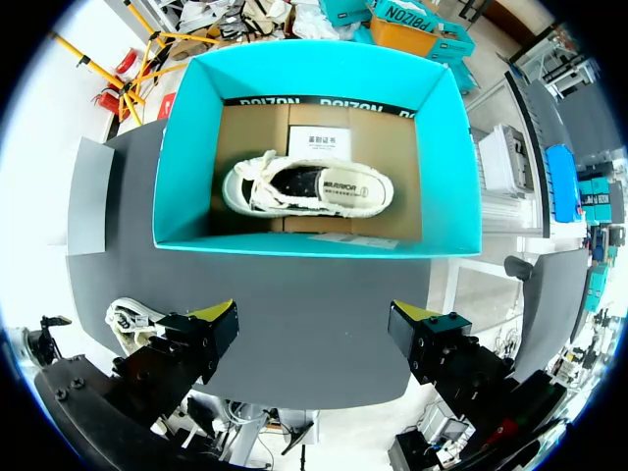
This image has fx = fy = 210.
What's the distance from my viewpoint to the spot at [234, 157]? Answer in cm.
34.2cm.

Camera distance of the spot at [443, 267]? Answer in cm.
48.3cm.

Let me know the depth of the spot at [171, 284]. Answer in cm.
35.0cm.

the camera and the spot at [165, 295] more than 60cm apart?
No.

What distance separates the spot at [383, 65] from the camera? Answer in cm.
22.2cm.

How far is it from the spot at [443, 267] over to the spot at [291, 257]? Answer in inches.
16.4in.

